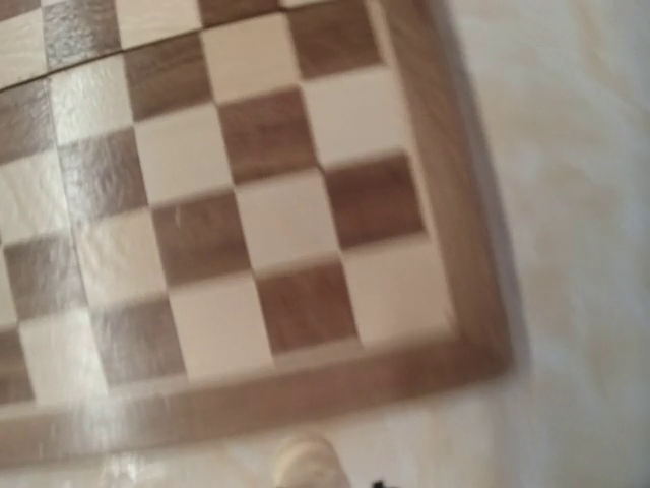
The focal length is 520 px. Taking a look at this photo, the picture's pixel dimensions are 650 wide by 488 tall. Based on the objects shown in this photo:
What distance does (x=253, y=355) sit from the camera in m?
0.175

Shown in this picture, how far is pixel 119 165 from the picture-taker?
17.6 centimetres

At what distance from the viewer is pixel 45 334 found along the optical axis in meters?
0.176

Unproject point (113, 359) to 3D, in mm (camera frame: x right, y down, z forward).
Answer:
(-74, 41, 175)

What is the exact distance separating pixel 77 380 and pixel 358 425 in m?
0.108

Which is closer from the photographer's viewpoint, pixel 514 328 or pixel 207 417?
pixel 207 417

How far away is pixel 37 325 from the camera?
176mm

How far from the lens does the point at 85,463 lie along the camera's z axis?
200 mm

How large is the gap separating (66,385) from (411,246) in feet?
0.441

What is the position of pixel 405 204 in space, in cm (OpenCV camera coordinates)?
(2.9, -1.3, 17.5)

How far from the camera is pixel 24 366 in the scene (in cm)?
17.6

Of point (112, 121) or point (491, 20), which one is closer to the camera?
point (112, 121)

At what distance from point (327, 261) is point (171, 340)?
0.200ft

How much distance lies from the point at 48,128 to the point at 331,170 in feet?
0.349

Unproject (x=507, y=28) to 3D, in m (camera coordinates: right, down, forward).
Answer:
(0.079, -0.091, 0.202)

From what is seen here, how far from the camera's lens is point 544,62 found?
20.1 cm

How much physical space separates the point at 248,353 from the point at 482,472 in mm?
111

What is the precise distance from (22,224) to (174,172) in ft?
0.203

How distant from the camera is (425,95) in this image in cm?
17.6

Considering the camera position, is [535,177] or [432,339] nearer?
[432,339]

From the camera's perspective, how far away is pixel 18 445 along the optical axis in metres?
0.175
